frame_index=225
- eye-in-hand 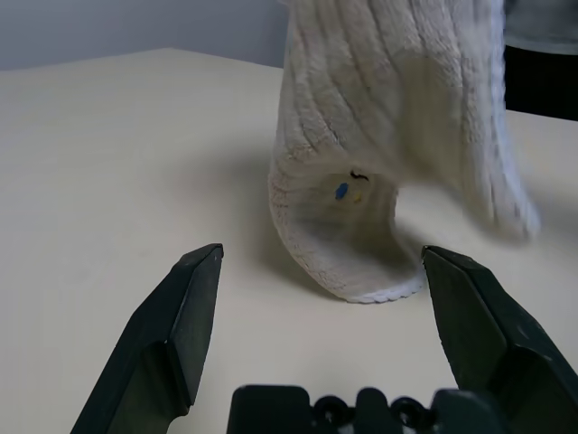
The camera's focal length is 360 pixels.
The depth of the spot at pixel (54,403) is 19.7 centimetres.
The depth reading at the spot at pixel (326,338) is 23.2 centimetres.
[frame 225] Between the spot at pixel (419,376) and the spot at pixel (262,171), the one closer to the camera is the spot at pixel (419,376).
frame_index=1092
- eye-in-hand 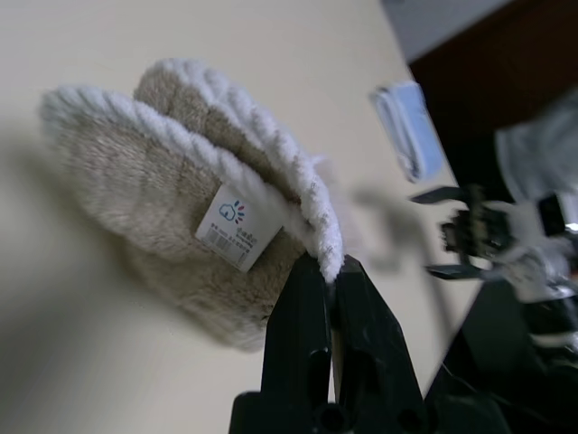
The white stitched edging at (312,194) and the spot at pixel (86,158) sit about 8.6 centimetres from each other.
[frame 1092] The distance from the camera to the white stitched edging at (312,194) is 10.3 centimetres.
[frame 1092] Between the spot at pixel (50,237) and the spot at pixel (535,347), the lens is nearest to the spot at pixel (50,237).
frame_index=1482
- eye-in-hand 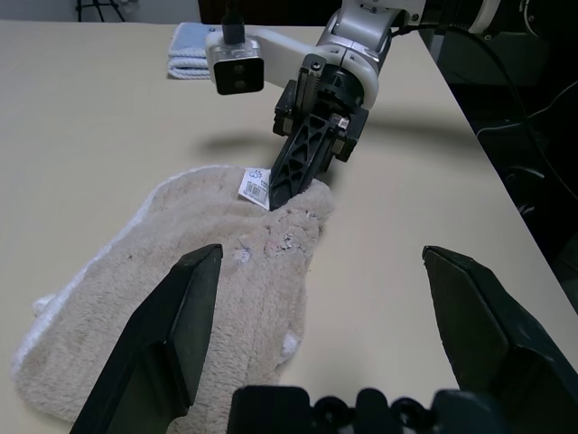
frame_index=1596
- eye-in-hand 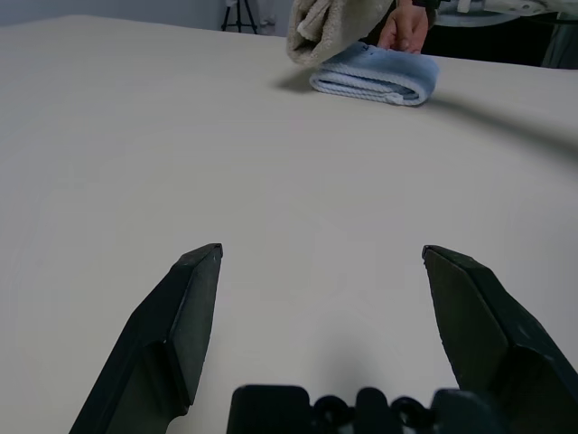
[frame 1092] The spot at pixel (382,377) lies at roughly 6.7 centimetres from the camera.
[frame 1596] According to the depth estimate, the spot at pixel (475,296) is 8.6 centimetres from the camera.
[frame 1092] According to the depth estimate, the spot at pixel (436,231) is 63.8 centimetres from the camera.
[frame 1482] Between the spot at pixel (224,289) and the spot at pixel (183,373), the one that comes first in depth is the spot at pixel (183,373).
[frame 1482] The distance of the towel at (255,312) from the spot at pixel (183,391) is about 12.6 centimetres.
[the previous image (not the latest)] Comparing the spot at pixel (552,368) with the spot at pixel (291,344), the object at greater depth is the spot at pixel (291,344).
